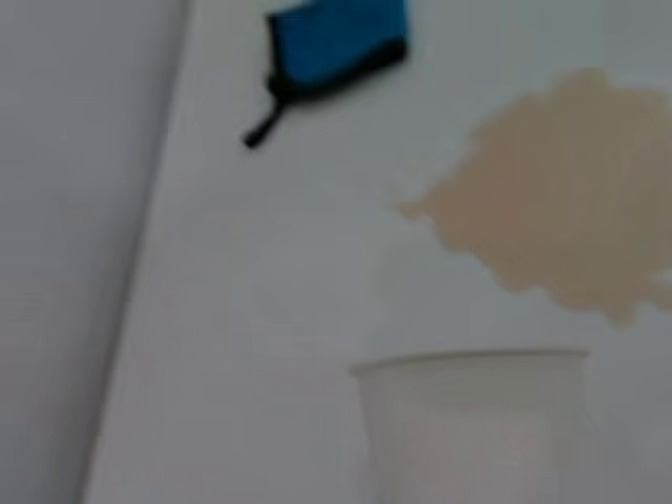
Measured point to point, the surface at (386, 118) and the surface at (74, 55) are 226 millimeters apart.
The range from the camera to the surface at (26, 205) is 393 millimeters.
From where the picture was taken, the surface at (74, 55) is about 452 millimeters away.
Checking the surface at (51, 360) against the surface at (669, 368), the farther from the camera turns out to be the surface at (51, 360).
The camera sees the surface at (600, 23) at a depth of 359 millimeters.
